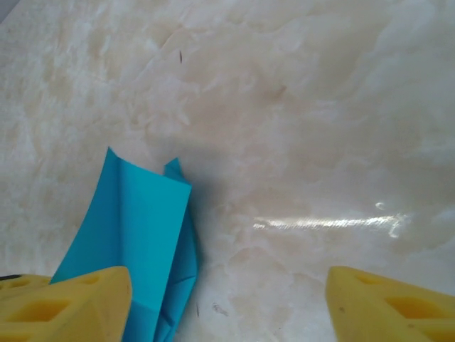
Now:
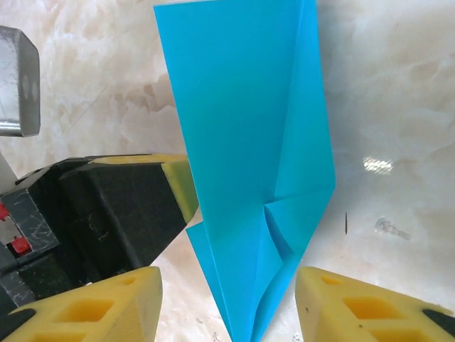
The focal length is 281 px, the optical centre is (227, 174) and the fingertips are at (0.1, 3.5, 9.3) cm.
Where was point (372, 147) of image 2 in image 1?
[205, 256]
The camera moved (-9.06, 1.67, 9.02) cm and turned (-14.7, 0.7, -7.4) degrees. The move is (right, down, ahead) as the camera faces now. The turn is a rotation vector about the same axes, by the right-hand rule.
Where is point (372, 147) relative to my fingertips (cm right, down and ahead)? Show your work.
Same point in image 1: (205, 256)
Lens distortion: small
Corrected for the turn = (205, 256) rotated by (14.7, -0.7, 7.4) degrees = (197, 178)
Parallax in x = 197 − 372 = -175 px
Pixels from centre = 197 − 227 = -30 px
Depth = (focal length × move right − pixels from centre × move ahead) ÷ parallax = (281 × (-9.06) − (-30) × 9.02) ÷ (-175) = (-2545.86 − (-270.6)) ÷ (-175) = -2275.26 ÷ (-175) = 13.0 cm
Right of the camera = (x − centre x) × depth ÷ focal length = (372 − 227) × 13.0 ÷ 281 = 6.7 cm
Down from the camera = (y − centre y) × depth ÷ focal length = (147 − 174) × 13.0 ÷ 281 = -1.2 cm
Offset = (right, down, depth) − fingertips = (6.7, -1.2, 13.0) − (0.1, 3.5, 9.3) = (6.6, -4.7, 3.7) cm
Is that point where the fingertips would close? no
